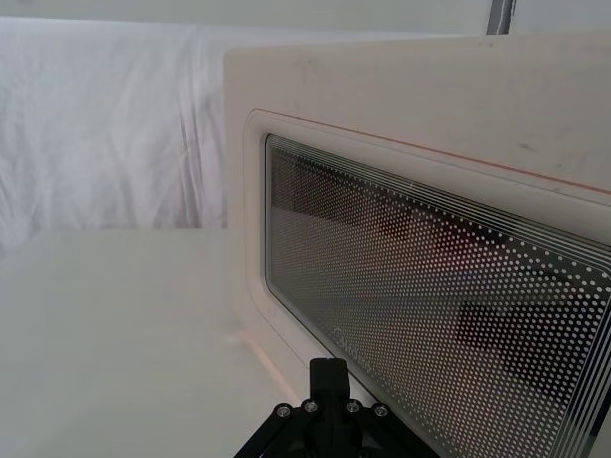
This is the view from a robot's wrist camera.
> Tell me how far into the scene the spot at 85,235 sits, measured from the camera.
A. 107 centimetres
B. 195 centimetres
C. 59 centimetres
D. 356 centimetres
C.
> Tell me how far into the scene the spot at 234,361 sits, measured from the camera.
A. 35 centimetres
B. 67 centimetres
A.
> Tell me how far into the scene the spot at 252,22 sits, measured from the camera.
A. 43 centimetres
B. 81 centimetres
B.
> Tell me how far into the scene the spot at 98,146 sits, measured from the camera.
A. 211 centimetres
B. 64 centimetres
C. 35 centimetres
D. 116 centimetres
B.
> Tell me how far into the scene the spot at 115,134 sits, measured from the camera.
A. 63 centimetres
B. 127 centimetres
A.
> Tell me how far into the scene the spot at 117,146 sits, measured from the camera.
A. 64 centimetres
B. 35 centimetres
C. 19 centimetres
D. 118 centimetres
A.
